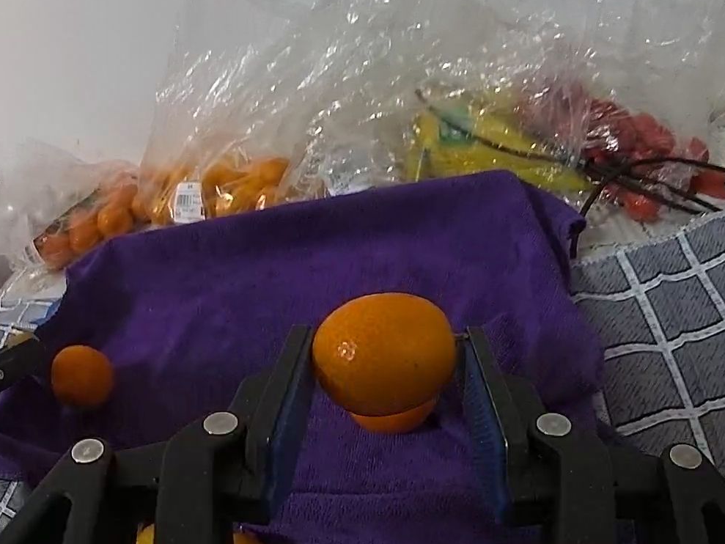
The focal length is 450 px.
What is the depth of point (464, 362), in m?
0.111
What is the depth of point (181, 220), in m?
0.384
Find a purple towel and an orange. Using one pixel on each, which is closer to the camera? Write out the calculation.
Purple towel: pixel (188, 309), depth ≈ 29.0 cm
Orange: pixel (384, 352), depth ≈ 10.6 cm
Depths: 10.6 < 29.0
Closer to the camera: orange
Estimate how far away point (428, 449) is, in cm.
17.1
